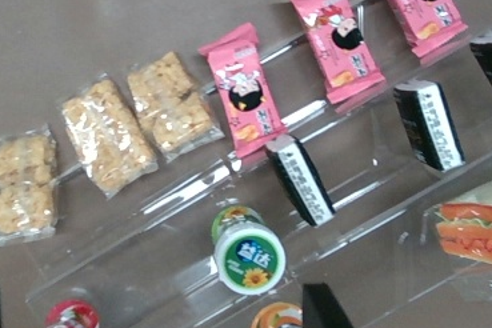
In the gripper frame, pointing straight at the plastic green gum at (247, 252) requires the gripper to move down.
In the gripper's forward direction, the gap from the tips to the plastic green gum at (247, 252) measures 242 millimeters.
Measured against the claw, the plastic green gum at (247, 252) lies right.
